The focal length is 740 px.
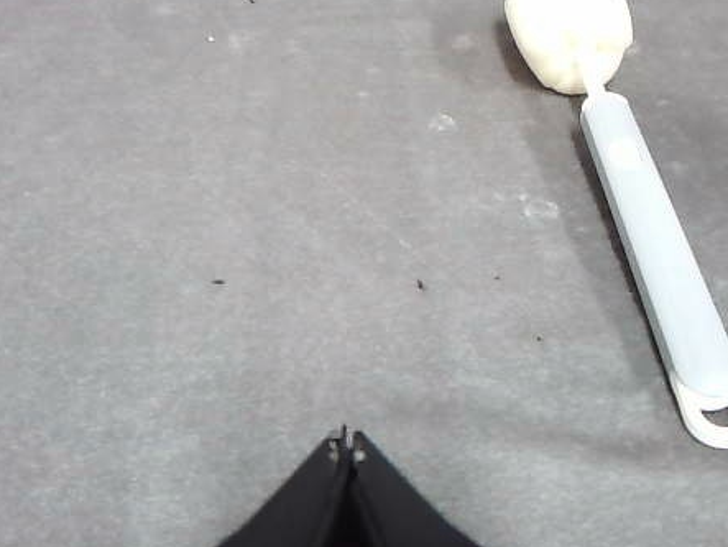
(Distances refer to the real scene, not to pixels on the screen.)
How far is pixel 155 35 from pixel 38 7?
0.08m

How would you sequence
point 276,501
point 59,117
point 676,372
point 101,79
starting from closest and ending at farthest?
point 276,501 → point 676,372 → point 59,117 → point 101,79

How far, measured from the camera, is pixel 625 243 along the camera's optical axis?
271 millimetres

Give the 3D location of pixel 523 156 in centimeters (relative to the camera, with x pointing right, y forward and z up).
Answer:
(6.9, 32.7, 5.0)

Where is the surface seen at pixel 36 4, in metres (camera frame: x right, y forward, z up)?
(-0.192, 0.444, 0.158)

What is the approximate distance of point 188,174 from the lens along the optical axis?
31.6 centimetres

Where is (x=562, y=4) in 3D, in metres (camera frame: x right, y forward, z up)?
(0.089, 0.345, 0.121)

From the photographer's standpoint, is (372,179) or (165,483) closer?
(165,483)

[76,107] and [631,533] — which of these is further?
[76,107]

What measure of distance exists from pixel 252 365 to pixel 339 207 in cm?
8.7

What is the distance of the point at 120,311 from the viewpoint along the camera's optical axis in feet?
0.84

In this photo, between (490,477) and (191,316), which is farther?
(191,316)

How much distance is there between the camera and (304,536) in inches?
3.59

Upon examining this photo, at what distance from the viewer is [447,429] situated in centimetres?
21.8

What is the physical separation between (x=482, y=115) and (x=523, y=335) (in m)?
0.14

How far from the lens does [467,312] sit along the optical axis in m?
0.26

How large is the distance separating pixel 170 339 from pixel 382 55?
0.713 ft

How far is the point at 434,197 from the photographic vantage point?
304 millimetres

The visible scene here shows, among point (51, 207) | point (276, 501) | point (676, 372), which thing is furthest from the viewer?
point (51, 207)

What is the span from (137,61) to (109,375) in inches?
8.46

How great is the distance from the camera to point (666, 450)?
0.21 m

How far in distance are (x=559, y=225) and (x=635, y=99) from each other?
0.367ft

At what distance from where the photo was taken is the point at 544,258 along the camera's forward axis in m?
0.28
